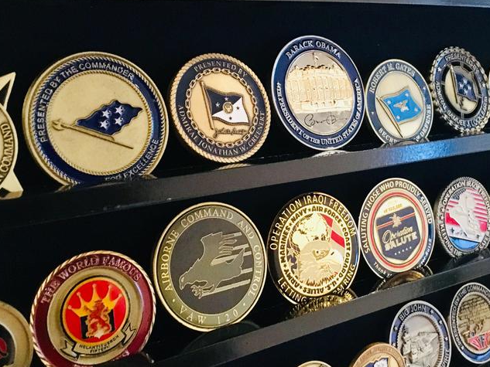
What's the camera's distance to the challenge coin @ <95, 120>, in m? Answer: The estimated depth of the challenge coin @ <95, 120> from the camera is 0.235 meters.
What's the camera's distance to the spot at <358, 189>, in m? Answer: The estimated depth of the spot at <358, 189> from the camera is 0.312 meters.
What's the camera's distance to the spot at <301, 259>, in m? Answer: The estimated depth of the spot at <301, 259> from the camera is 0.276 meters.
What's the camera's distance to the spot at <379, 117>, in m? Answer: The estimated depth of the spot at <379, 117> from the camera is 0.294 meters.
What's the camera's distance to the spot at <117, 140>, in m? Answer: The estimated depth of the spot at <117, 140> from the camera is 0.238 meters.
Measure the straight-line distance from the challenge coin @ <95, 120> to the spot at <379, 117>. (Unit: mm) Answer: A string stretched from the challenge coin @ <95, 120> to the spot at <379, 117> would measure 118 millimeters.
